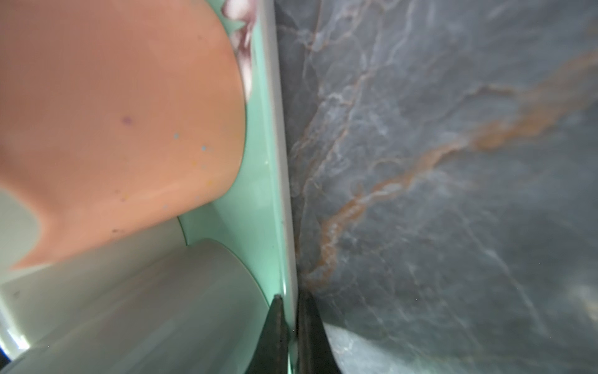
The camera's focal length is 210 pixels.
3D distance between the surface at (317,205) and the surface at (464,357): 6.1 centimeters
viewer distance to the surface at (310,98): 6.9 centimeters
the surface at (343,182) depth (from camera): 7.0 centimeters
